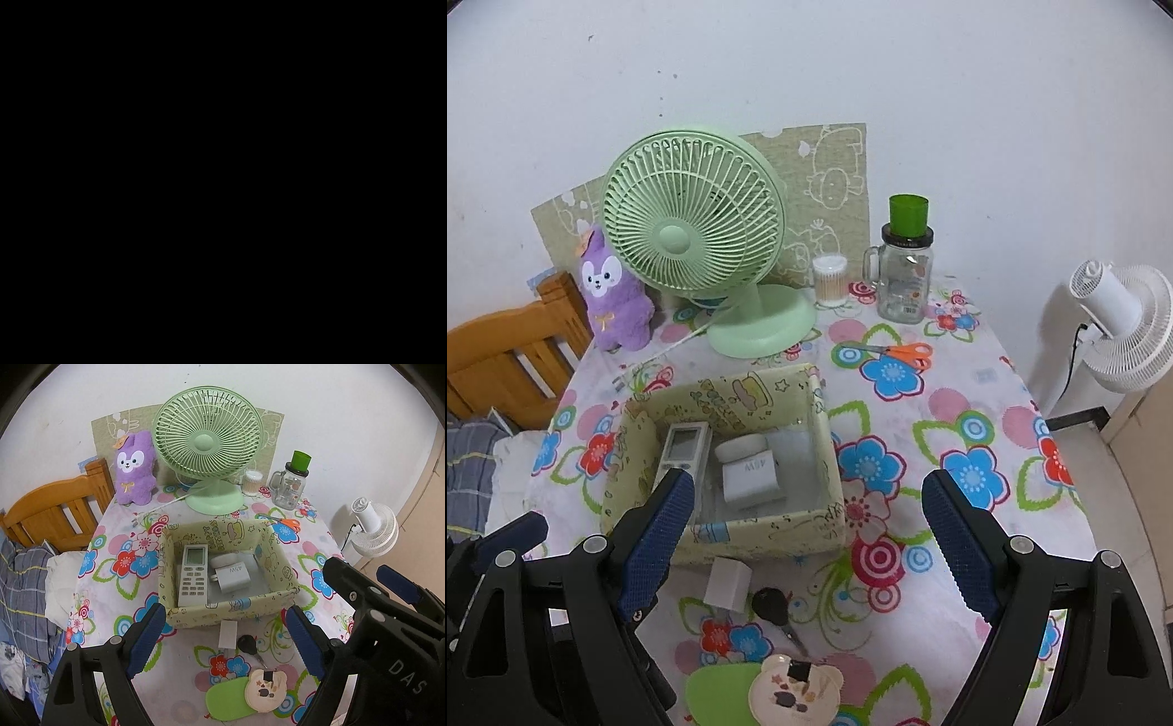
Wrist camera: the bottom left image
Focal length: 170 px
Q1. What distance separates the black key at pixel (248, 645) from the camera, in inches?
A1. Approximately 10.4 inches.

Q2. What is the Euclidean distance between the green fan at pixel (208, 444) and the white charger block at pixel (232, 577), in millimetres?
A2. It's about 245 millimetres.

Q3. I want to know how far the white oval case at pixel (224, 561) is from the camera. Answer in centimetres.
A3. I'd estimate 31.3 centimetres.

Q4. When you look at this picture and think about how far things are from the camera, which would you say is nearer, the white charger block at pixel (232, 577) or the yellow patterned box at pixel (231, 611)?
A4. The closer one is the yellow patterned box.

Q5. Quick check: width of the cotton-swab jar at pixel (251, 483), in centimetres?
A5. My estimate is 6.5 centimetres.

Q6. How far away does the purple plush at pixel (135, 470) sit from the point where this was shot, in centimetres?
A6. It's roughly 37.5 centimetres from the lens.

